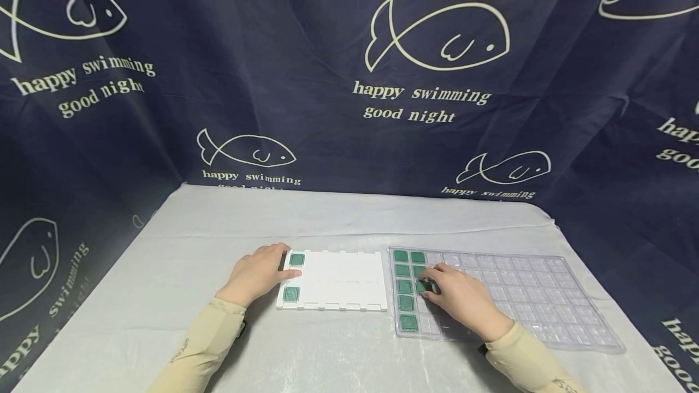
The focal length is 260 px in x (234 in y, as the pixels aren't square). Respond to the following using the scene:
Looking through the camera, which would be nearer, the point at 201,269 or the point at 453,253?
the point at 201,269

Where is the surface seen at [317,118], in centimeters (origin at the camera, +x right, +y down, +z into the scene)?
(-5.5, -18.0, 53.5)

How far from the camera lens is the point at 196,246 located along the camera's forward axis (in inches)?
21.94

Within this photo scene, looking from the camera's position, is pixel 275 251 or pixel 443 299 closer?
pixel 443 299

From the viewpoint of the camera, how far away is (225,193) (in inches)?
27.24

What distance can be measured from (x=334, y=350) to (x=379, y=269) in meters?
0.180

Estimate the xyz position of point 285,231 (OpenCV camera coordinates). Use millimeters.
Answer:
(-136, 90, 599)

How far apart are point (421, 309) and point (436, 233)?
8.34 inches

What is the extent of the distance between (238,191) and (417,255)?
0.493m

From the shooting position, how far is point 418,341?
0.436 m

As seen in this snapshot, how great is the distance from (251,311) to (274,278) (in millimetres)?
86

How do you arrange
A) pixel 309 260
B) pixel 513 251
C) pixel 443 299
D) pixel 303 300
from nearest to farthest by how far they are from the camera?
pixel 443 299, pixel 303 300, pixel 309 260, pixel 513 251

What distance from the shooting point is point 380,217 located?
0.645m

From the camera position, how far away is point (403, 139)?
1.833ft

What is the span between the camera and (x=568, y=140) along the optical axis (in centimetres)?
58.1

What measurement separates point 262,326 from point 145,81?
570mm

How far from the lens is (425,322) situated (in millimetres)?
458

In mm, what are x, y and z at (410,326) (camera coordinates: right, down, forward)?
(117, 254, 452)

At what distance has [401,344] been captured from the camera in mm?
431

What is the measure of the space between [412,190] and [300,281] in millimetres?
386

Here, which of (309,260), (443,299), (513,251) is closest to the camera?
(443,299)

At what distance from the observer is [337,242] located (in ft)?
1.882
